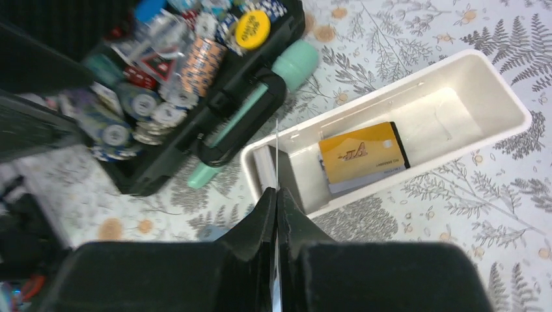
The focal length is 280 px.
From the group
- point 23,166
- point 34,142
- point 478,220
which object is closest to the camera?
point 34,142

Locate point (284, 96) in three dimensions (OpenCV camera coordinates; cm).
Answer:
(0.7, -7.3, 32.7)

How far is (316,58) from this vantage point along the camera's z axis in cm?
36.1

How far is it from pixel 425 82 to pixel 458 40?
0.350ft

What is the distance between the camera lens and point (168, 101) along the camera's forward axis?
0.353 m

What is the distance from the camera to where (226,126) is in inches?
13.78

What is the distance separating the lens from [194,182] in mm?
354

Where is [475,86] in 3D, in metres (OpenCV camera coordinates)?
(0.218, -0.080, 0.308)

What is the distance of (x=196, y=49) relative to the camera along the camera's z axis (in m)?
0.333

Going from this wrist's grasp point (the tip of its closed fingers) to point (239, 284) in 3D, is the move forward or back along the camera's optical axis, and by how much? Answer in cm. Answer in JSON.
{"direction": "back", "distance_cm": 10.6}

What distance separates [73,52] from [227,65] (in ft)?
0.818

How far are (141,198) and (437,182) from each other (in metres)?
0.379

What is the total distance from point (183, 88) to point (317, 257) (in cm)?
34.9

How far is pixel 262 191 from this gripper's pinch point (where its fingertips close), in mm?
153

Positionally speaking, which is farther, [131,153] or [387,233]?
[131,153]

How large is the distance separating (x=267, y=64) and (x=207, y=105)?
90 millimetres

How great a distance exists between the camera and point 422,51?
36.0 cm

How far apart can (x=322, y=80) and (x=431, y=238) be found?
0.764 ft

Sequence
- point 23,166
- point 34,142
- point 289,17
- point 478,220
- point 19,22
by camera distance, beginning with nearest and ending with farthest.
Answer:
point 34,142, point 478,220, point 289,17, point 19,22, point 23,166

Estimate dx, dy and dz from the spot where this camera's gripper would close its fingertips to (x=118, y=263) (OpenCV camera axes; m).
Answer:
(-0.018, -0.006, -0.117)

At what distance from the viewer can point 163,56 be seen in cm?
36.5

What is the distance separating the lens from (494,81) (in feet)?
0.929

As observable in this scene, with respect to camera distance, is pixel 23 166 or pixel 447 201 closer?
pixel 447 201

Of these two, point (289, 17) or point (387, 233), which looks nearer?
point (387, 233)

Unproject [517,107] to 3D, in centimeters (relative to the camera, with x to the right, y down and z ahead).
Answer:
(22.6, -4.9, 26.4)

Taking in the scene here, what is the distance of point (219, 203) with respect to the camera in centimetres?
36.4

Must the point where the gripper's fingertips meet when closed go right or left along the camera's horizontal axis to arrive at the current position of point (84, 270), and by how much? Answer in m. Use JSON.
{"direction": "left", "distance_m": 0.022}
